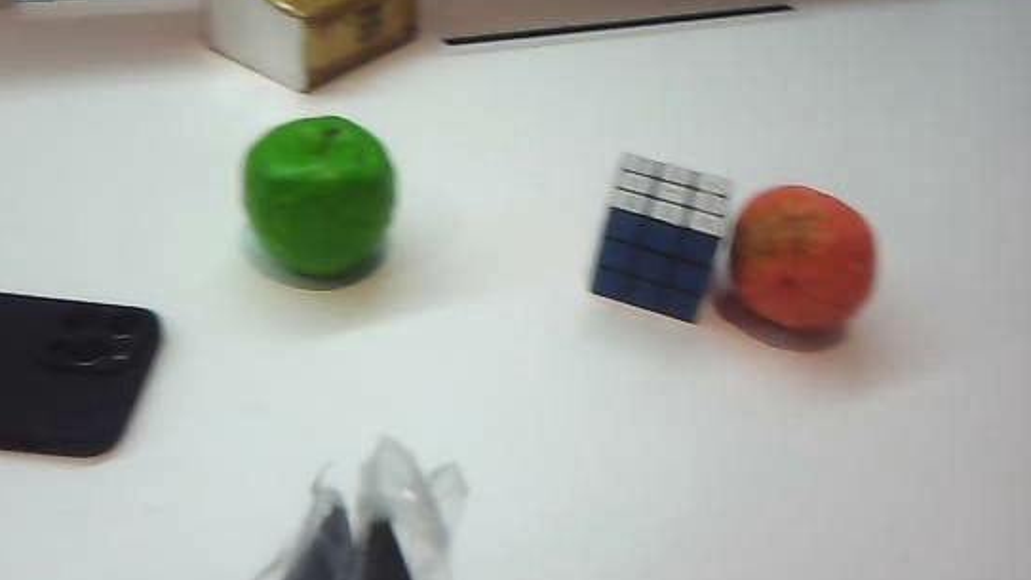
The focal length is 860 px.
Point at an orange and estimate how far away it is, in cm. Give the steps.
Position in the image: (799, 246)
Edge pixels: (780, 324), (824, 193)
Size in pixels = √((824 − 780)² + (324 − 193)²) = 138 px
True size ≈ 6.9 cm
Distance from the camera = focal length × true size / size in pixels = 860 × 6.9 / 138 = 43.0 cm
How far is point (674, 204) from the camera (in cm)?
43.9
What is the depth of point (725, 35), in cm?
76.7
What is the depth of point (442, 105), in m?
0.612
